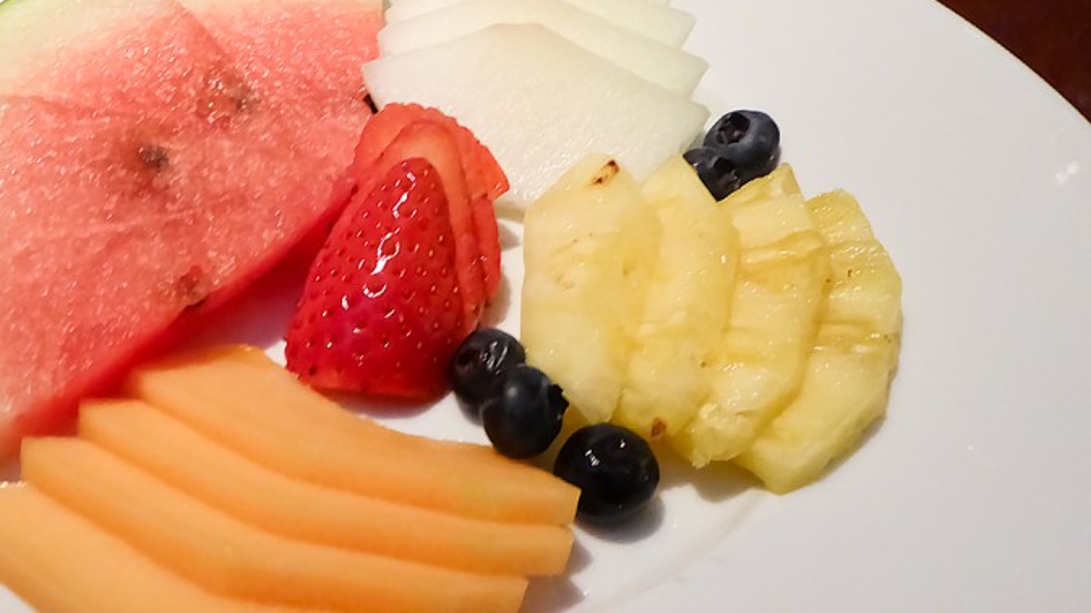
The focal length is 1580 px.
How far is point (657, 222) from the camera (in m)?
0.313
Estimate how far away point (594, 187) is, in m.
0.314
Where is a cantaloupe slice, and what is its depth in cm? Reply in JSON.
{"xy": [253, 550], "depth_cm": 25.8}
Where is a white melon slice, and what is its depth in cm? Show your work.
Position in the image: (540, 102)
Edge pixels: (365, 67), (693, 135)
Size in pixels = sqrt((693 - 365)^2 + (135 - 67)^2) = 335 px
Actual size: about 7.6 cm
Depth = focal length * actual size / size in pixels = 1580 * 7.6 / 335 = 35.8 cm
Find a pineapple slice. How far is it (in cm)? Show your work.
Position in the image: (762, 318)
Edge pixels: (727, 458), (791, 169)
Size in pixels = sqrt((791 - 727)^2 + (458 - 169)^2) = 296 px
Actual size: about 5.6 cm
Depth = focal length * actual size / size in pixels = 1580 * 5.6 / 296 = 29.9 cm
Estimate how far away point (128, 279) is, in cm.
31.0
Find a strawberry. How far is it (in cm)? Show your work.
Position in the image: (383, 292)
Edge pixels: (355, 391), (419, 158)
Size in pixels = sqrt((419 - 355)^2 + (391 - 158)^2) = 242 px
Actual size: about 4.7 cm
Depth = focal length * actual size / size in pixels = 1580 * 4.7 / 242 = 30.7 cm
